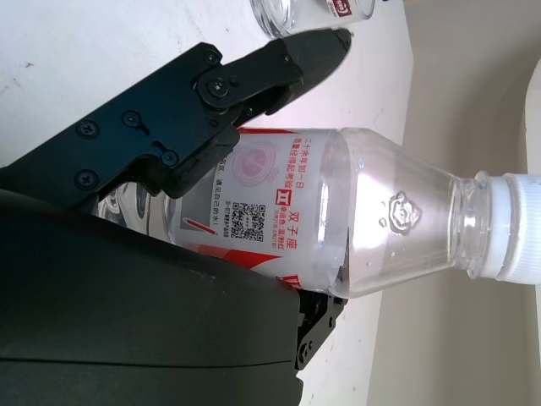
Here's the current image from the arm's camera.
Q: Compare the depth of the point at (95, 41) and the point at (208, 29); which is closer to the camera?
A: point at (95, 41)
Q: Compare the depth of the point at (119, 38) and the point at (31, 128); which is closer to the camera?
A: point at (31, 128)
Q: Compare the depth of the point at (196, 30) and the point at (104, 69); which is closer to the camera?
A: point at (104, 69)
